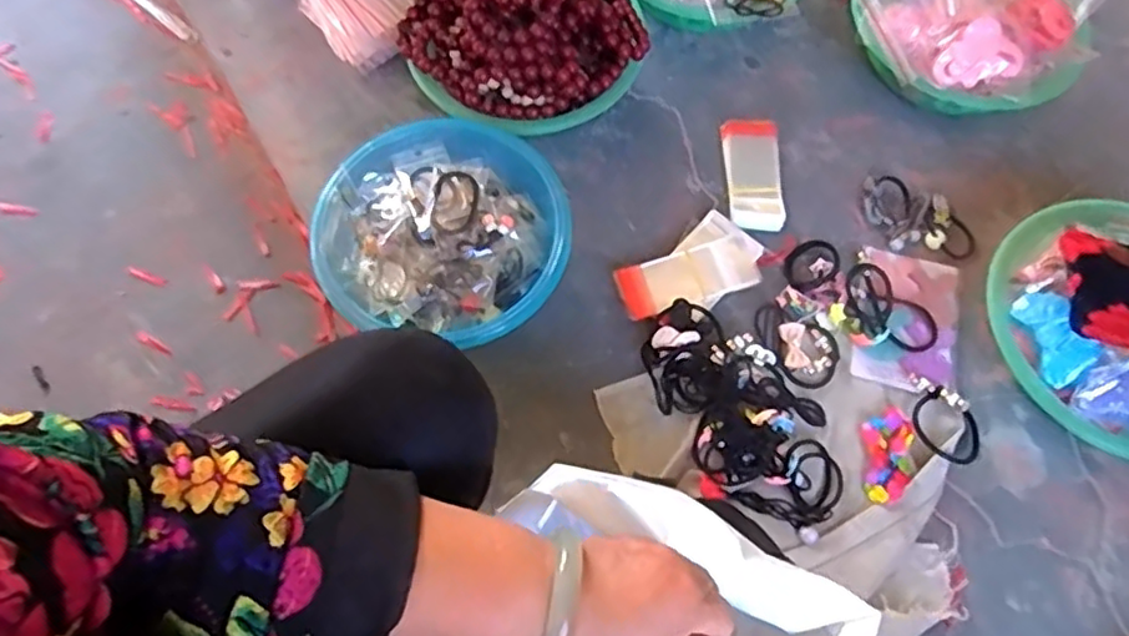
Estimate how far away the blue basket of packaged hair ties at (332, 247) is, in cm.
67.4
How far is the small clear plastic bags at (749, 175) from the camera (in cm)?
75.0
